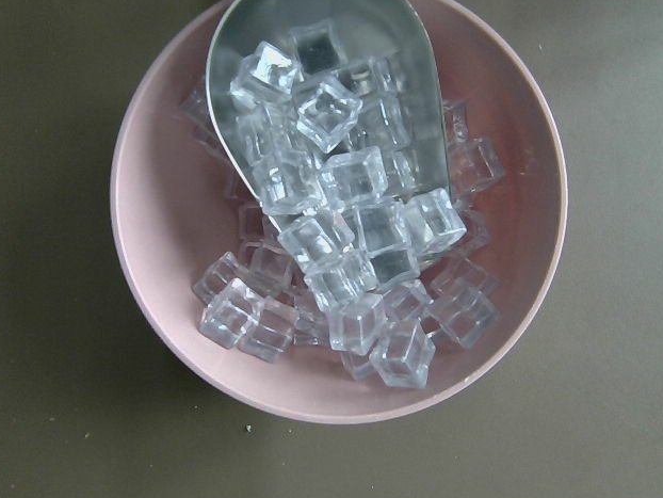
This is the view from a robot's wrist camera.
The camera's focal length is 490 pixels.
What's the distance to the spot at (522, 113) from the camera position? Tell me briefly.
Measured from the camera, the spot at (522, 113) is 231mm away.
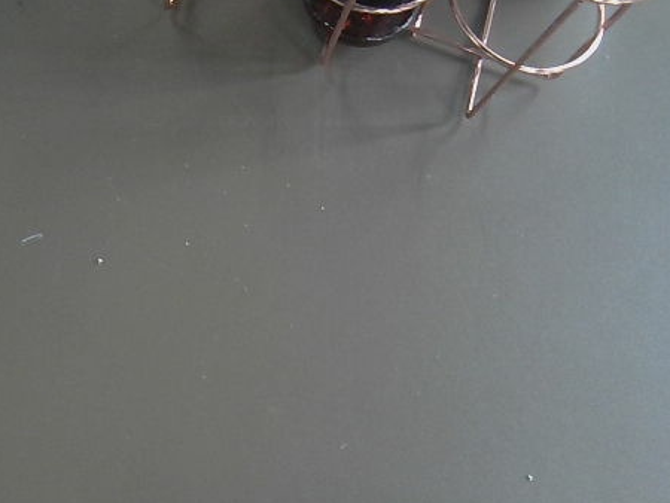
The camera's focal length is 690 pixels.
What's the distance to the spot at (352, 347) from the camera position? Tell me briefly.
Measured from the camera, the spot at (352, 347) is 354mm away.
